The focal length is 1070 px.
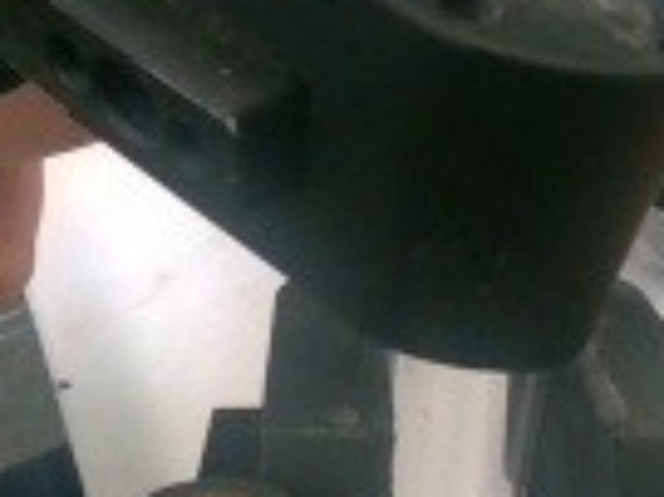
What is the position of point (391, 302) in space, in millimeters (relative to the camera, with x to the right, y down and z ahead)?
(4, 4, 69)

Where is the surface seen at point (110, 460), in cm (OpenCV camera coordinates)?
(-5.7, 5.5, 27.3)

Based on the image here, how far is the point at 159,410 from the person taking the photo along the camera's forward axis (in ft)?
0.922

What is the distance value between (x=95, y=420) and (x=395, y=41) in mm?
240

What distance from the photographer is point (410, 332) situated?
7.0cm

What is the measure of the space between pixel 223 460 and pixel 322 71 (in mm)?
38

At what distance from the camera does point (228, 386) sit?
281 mm

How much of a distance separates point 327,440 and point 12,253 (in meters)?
0.099

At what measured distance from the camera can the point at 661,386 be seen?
0.264 ft

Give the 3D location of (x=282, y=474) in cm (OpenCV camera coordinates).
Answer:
(-0.4, 1.6, 7.6)

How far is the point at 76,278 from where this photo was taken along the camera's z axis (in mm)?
326

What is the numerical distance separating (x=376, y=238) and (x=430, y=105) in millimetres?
10

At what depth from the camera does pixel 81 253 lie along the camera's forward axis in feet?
1.097

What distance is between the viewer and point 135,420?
0.281 meters

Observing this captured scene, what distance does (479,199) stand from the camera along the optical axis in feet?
0.209

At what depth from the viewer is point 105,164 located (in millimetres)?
363
